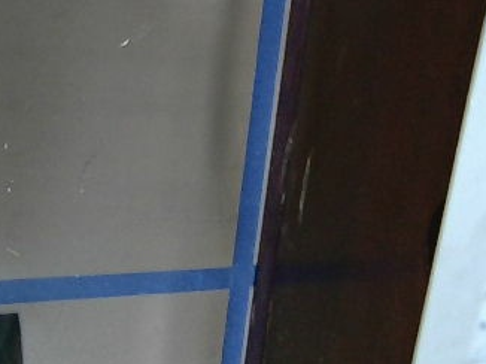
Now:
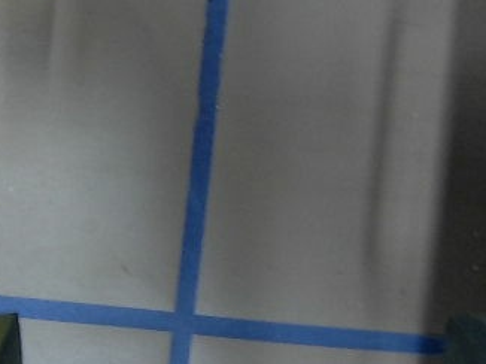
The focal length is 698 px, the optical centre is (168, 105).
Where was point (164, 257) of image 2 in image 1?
out of view
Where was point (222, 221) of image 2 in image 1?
out of view
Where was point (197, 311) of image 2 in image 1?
out of view
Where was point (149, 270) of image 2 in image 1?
out of view
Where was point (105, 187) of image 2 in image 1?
out of view
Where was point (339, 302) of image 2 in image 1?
out of view
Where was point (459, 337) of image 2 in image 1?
on the gripper
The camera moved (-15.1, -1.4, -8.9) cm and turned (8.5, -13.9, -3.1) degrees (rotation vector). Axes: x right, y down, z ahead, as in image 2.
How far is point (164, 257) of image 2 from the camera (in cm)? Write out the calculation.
Match in image 1: out of view, so can't triangulate
Depth by eye: about 34.3 cm
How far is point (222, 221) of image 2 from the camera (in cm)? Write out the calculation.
Match in image 1: out of view, so can't triangulate
Depth by eye: about 34.3 cm
